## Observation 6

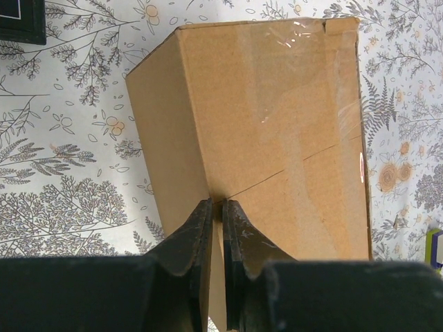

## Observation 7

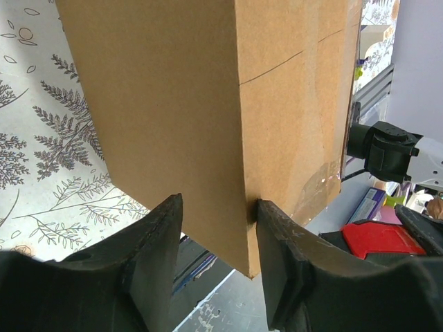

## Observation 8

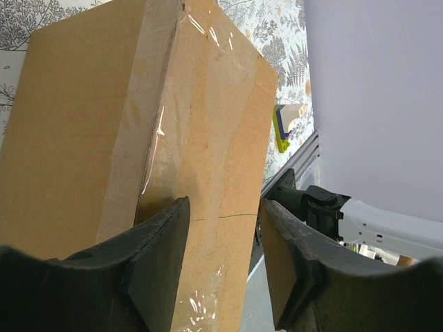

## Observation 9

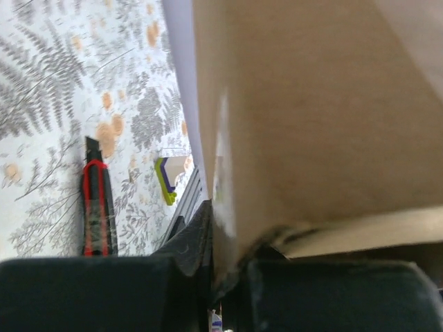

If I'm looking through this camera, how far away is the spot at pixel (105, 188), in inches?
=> roughly 13.1 in
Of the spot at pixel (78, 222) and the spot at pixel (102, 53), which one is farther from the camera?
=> the spot at pixel (102, 53)
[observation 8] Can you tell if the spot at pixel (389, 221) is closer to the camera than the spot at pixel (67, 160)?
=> no
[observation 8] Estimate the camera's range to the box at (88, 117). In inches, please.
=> roughly 6.2 in
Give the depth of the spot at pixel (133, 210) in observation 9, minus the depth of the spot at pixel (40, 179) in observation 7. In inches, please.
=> 9.5 in
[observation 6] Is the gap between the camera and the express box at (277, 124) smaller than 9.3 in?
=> yes
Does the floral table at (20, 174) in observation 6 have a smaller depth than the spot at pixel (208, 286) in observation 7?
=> yes
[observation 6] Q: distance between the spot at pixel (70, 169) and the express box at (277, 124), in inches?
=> roughly 7.7 in
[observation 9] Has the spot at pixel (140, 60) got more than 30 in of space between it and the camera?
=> no
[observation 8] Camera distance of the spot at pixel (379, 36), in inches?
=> roughly 26.0 in
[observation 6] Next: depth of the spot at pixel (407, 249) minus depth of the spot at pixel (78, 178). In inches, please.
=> roughly 9.2 in
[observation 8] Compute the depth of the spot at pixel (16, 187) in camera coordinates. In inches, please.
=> roughly 7.4 in
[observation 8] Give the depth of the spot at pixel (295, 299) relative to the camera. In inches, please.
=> roughly 2.8 in
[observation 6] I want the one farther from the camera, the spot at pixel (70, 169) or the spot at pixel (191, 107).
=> the spot at pixel (70, 169)
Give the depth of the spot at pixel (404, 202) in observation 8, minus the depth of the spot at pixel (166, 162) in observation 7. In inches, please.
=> 24.3 in
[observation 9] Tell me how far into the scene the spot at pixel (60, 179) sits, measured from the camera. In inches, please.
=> roughly 12.2 in
